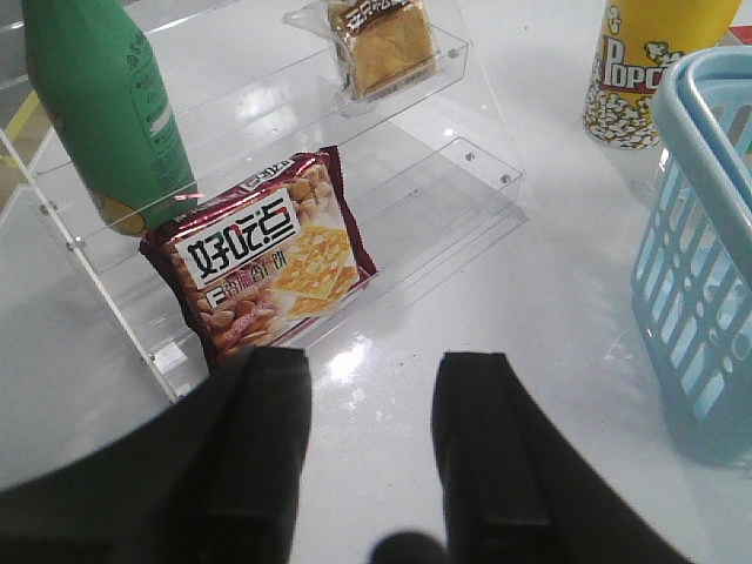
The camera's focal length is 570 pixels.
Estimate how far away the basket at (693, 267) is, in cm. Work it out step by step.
Real size ≈ 25.5 cm
Edges: (692, 54), (692, 455)
Size in the image = 455 − 54 = 401 px
Depth = focal length × real size / size in the image = 570 × 25.5 / 401 = 36.2 cm
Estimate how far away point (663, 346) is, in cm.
40.6
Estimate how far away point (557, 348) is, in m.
0.436
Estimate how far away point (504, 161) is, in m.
0.585
